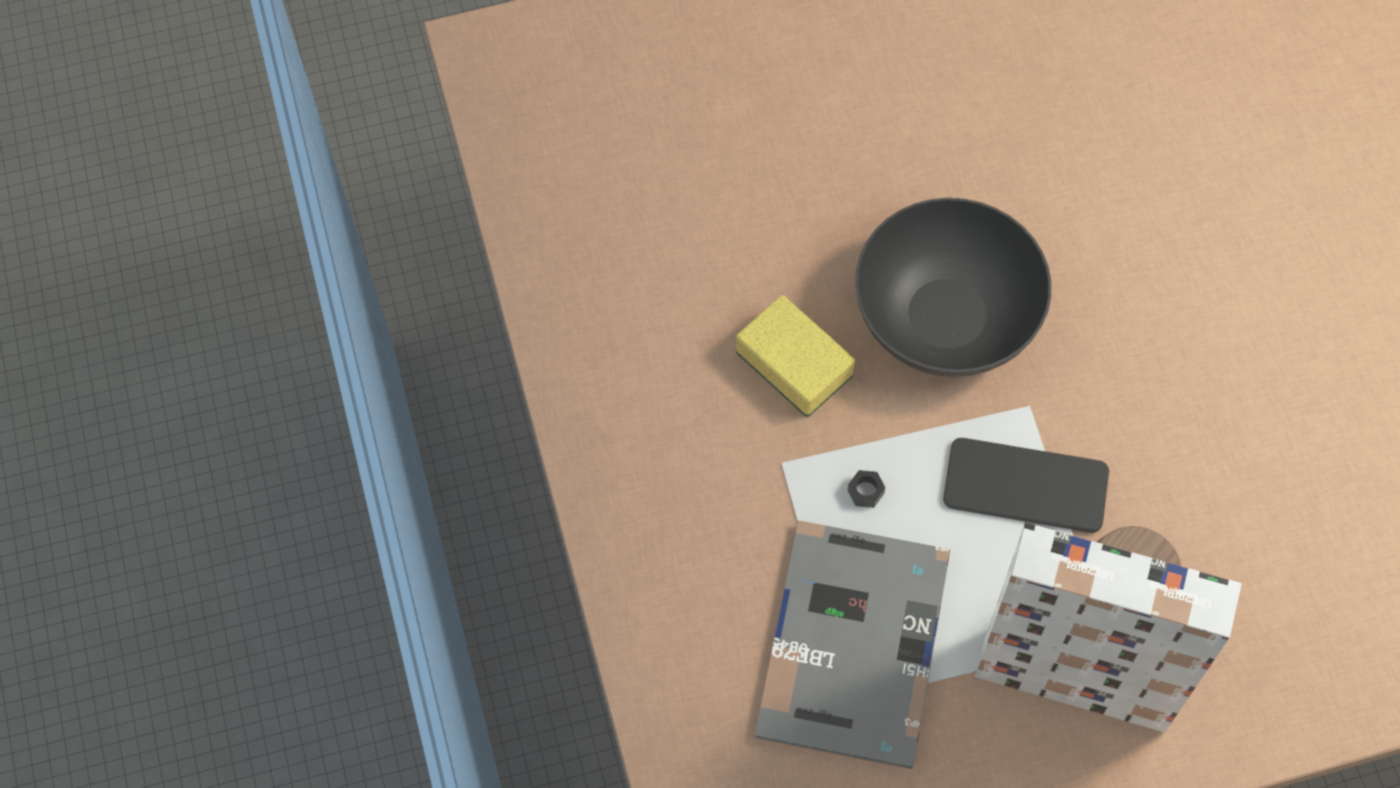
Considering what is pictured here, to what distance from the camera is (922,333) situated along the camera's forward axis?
2.215 metres

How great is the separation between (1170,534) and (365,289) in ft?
3.233

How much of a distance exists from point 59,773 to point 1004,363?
1415mm

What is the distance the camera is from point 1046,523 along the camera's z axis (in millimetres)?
2123

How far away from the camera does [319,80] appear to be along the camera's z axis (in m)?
3.244

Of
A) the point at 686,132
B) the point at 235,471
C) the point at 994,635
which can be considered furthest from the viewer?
the point at 235,471

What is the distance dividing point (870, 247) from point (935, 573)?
33.9cm

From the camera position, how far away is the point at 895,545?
2.112m

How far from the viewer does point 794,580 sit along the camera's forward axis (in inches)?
82.61

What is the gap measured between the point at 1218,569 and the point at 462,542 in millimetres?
1169

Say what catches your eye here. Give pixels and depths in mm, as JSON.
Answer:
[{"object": "sponge", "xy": [794, 356], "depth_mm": 2165}, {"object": "box", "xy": [1105, 628], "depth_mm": 1846}]

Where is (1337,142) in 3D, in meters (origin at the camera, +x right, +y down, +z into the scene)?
(0.678, -0.267, 2.307)

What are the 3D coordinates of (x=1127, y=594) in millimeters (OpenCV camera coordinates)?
(354, 166, 1795)

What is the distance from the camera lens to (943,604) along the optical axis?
2097 mm

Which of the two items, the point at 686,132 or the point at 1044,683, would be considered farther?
the point at 686,132

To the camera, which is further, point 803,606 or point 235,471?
point 235,471

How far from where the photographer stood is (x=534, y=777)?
9.196 feet

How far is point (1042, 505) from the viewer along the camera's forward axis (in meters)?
2.129
